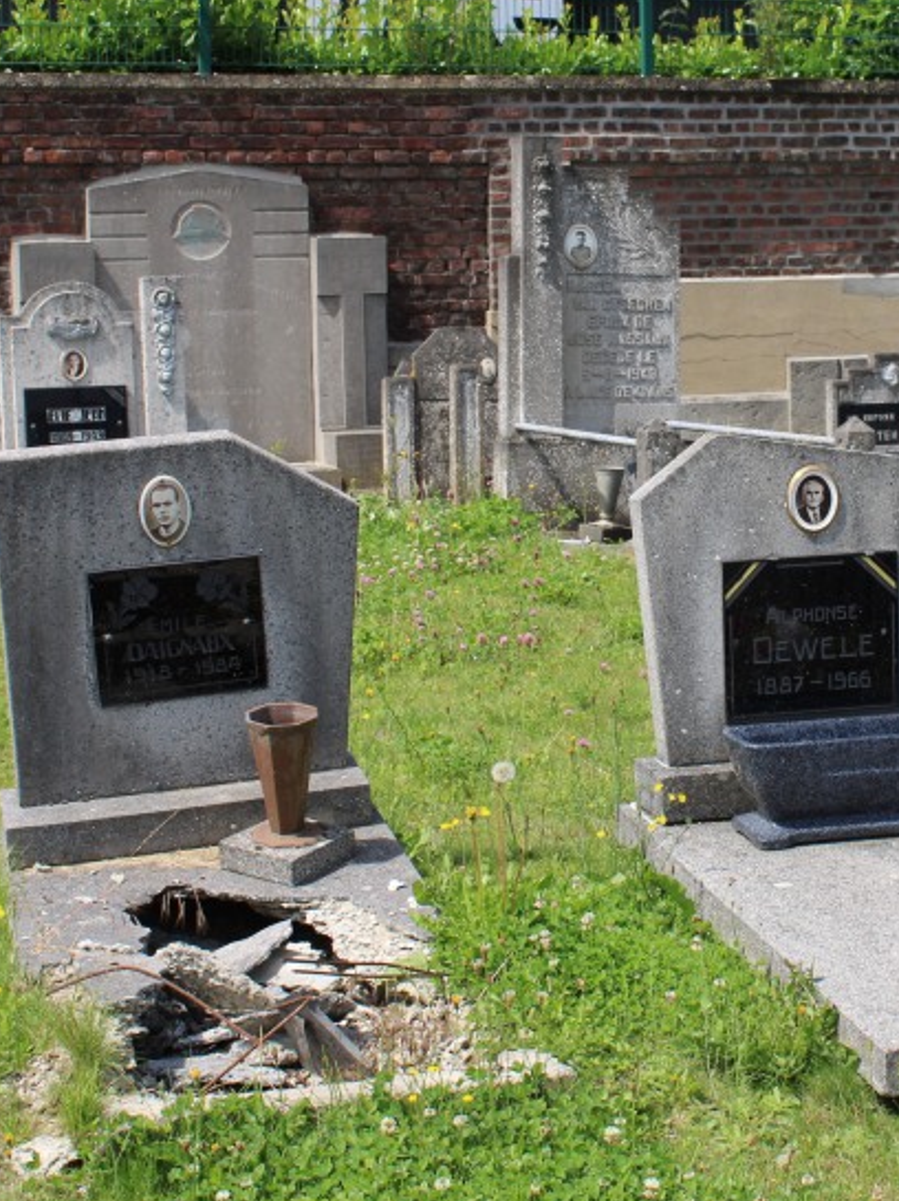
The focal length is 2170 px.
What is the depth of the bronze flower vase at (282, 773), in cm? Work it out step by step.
Opposite edges: (282, 701), (282, 845)
Physical size: about 36.5 cm
Size in pixels = 845 - 701 = 144 px
Depth = focal length * physical size / size in pixels = 2170 * 36.5 / 144 = 550.0 cm
